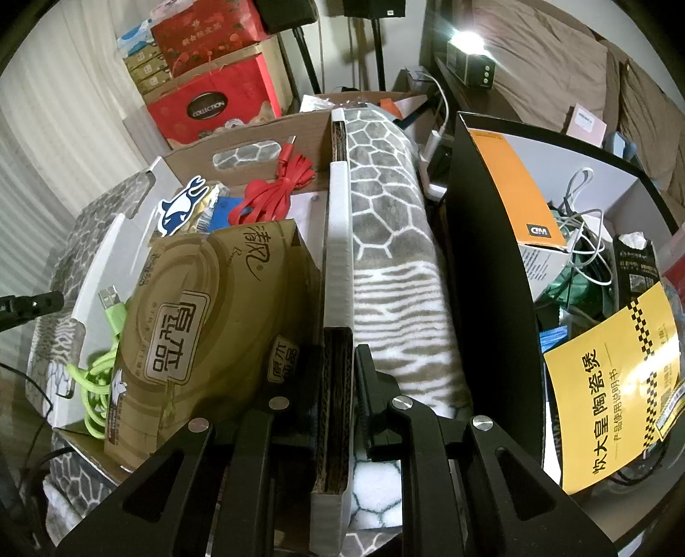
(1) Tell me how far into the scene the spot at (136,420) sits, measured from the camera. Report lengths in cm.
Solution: 8cm.
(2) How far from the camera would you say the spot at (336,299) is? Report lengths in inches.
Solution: 4in.
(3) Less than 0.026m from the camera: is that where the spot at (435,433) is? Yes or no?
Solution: No.
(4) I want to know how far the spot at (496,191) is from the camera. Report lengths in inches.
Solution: 5in.
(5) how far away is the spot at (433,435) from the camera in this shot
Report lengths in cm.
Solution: 6cm.
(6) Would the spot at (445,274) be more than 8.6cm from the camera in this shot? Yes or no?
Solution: Yes.
